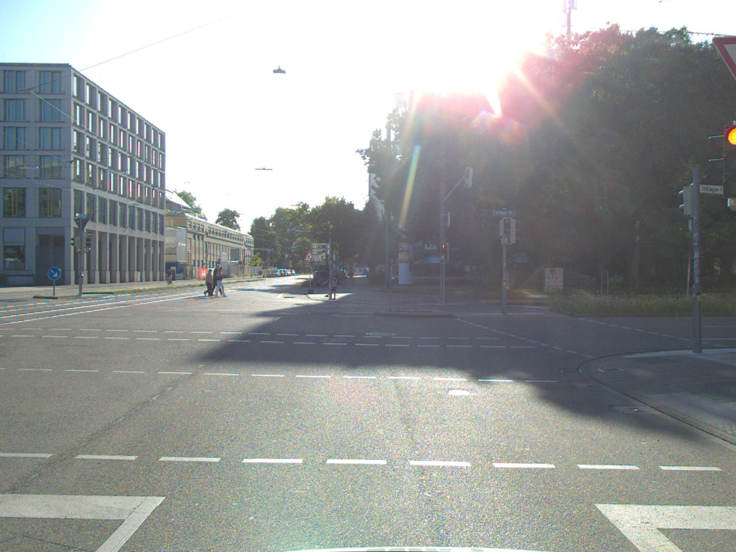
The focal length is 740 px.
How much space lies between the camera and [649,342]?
56.0 ft

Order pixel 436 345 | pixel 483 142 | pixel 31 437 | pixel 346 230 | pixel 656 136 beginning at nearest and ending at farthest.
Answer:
pixel 31 437, pixel 436 345, pixel 656 136, pixel 483 142, pixel 346 230

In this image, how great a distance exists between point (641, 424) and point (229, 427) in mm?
4386

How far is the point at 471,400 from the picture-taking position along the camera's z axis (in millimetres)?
9440

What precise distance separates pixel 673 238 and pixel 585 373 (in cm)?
3204

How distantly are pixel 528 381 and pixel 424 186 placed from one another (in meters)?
35.5

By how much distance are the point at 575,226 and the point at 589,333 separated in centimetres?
2556

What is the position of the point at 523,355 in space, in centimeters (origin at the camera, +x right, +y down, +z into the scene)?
(306, 150, 1452)

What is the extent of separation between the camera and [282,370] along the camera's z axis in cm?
1192

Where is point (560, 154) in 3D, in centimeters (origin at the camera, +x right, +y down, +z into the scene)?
(1107, -665, 4236)

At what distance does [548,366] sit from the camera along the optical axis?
13.0m

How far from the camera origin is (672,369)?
1180cm

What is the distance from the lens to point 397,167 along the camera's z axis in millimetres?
50282

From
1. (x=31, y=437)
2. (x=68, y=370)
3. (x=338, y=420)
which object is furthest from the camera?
(x=68, y=370)

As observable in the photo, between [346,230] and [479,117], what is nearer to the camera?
[479,117]

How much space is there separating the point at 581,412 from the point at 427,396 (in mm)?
1955

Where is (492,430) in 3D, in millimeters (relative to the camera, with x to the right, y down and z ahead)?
(1289, 1514, 7634)

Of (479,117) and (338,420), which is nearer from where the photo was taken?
(338,420)

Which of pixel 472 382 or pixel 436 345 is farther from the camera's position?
pixel 436 345

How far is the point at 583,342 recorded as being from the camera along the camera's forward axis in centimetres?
1688

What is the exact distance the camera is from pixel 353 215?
76.2 metres

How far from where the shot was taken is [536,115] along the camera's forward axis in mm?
42058

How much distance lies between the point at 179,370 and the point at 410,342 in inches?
260
